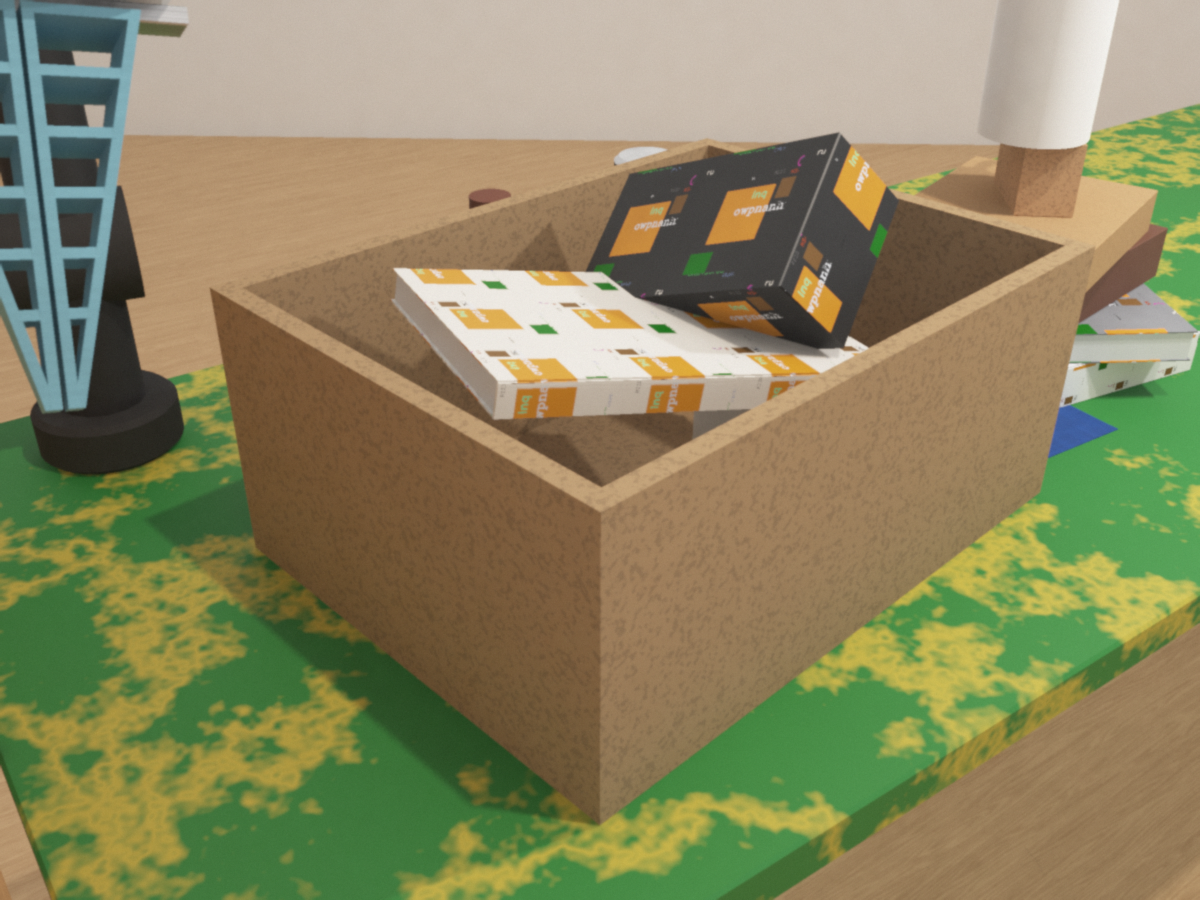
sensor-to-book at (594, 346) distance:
60.3 cm.
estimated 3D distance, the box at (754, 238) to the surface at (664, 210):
9.0 cm.
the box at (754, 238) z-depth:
64.0 cm.
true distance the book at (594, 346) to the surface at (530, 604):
14.9 cm.
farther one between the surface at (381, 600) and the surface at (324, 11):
The surface at (324, 11).
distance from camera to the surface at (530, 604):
51.6 cm.
